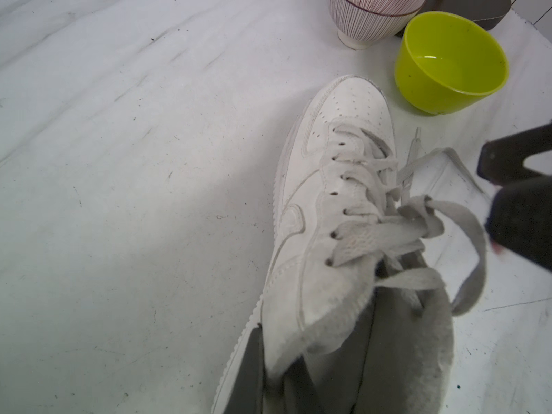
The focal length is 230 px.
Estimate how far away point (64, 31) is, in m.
0.251
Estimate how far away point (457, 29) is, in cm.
26.6
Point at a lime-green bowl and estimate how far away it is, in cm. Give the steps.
Location: (452, 65)
Edge pixels: (439, 113), (466, 19)
Apparent size = √((466 − 439)² + (113 − 19)²) = 98 px
Actual size ≈ 11.0 cm
Distance = focal length × actual size / apparent size = 230 × 11.0 / 98 = 25.8 cm
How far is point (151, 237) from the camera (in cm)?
19.2
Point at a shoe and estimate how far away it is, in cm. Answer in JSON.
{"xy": [348, 246], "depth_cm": 7.5}
